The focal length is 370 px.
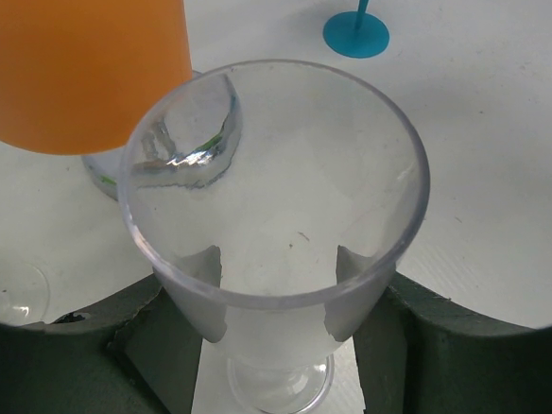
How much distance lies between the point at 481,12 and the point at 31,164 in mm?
513

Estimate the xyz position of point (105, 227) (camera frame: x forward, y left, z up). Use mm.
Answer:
(307, 141, -17)

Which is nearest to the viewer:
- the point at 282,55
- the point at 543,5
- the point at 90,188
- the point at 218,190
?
the point at 218,190

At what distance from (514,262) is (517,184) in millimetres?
76

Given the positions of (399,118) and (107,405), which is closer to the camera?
(107,405)

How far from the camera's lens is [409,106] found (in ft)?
1.200

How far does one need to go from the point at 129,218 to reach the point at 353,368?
9.18 inches

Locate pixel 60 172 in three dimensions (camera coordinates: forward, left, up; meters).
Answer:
(0.331, 0.192, 0.031)

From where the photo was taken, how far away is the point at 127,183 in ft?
0.248

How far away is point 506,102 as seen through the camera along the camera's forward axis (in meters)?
0.369

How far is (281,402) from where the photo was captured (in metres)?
0.250

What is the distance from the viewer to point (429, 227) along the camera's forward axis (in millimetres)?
308

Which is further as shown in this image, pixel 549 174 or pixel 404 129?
pixel 549 174

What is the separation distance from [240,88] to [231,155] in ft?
0.071

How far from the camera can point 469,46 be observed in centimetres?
40.5

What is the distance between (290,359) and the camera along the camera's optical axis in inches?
3.93

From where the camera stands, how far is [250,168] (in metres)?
0.118

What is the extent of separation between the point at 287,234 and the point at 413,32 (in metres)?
0.372

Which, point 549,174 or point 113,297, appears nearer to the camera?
point 113,297

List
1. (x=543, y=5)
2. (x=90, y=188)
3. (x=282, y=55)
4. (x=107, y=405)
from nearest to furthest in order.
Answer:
1. (x=107, y=405)
2. (x=90, y=188)
3. (x=282, y=55)
4. (x=543, y=5)

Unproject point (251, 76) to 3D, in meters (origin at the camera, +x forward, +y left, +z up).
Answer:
(0.096, 0.006, 0.034)

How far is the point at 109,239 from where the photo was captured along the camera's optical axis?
30.2 cm

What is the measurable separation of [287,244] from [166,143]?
0.074m
